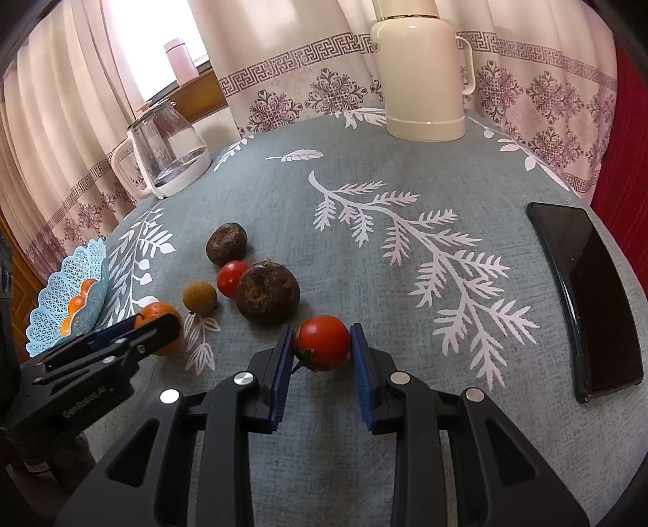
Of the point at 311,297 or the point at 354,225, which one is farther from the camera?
the point at 354,225

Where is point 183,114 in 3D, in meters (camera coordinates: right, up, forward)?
(-0.396, 0.435, 0.533)

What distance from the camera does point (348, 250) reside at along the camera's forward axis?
185mm

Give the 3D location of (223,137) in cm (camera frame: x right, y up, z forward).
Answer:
(-28.0, 36.8, 60.0)

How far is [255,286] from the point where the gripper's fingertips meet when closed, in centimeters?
5.6

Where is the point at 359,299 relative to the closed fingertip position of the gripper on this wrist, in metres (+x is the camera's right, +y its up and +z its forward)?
(0.022, 0.016, 0.025)

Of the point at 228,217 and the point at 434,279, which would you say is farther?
the point at 228,217

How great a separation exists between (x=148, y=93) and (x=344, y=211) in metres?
0.958

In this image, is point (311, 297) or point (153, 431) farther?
point (311, 297)

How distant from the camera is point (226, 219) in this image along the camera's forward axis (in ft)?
0.895

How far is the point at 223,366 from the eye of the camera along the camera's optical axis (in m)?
0.147

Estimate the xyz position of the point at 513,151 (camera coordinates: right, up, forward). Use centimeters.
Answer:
(24.2, 14.7, 22.0)

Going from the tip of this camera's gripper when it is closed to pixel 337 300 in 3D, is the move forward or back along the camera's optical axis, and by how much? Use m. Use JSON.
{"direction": "forward", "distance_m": 0.029}

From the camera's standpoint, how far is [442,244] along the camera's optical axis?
16.5 cm

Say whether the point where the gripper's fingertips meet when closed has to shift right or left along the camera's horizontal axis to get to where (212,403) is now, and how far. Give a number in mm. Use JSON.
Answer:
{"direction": "left", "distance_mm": 34}

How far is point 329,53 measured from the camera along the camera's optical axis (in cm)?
39.0

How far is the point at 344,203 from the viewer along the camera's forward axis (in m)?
0.226

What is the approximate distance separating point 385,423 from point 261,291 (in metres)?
0.111

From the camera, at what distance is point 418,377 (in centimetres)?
11.2

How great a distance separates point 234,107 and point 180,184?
22.6 centimetres

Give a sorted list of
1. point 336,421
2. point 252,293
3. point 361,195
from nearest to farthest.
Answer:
point 336,421
point 252,293
point 361,195

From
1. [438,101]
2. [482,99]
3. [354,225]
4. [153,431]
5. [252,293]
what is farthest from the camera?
[482,99]

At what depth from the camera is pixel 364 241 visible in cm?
18.7

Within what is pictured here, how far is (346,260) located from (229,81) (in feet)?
1.727

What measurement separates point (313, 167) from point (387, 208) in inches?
5.33

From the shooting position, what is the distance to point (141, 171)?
0.391m

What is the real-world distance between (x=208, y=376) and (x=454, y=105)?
40.7cm
